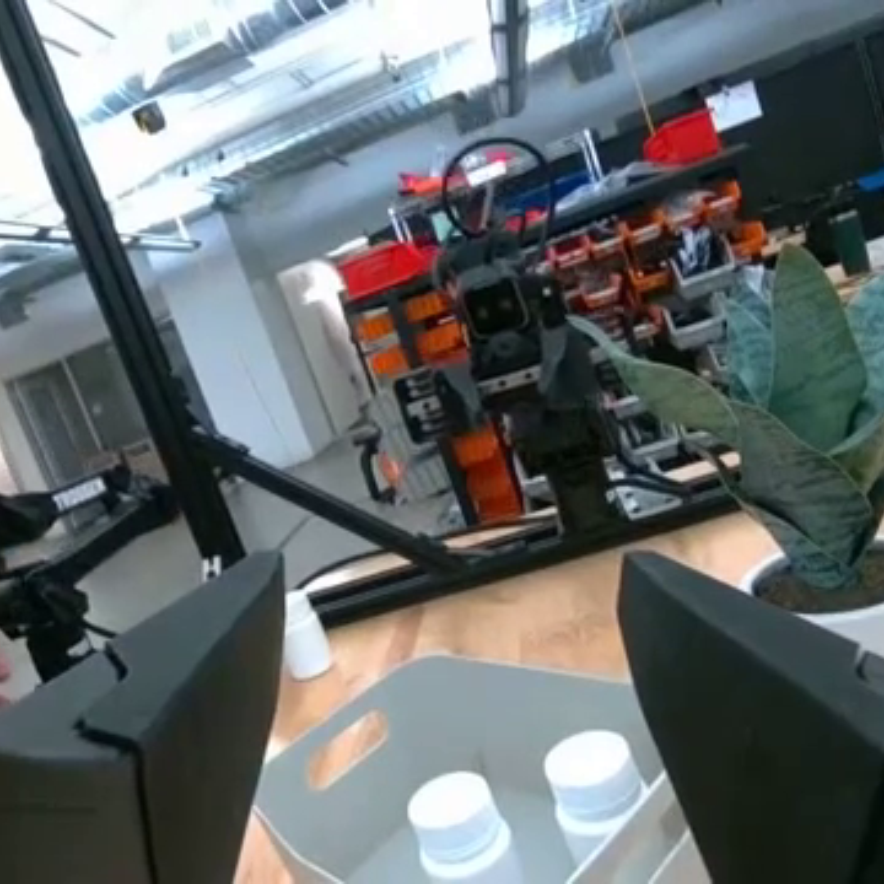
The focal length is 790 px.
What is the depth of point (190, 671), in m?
0.070
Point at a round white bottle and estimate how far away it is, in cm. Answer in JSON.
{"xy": [305, 647], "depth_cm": 73.4}
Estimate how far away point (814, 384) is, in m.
0.366
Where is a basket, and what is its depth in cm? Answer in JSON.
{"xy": [337, 826], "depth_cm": 42.3}
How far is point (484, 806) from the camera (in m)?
0.329
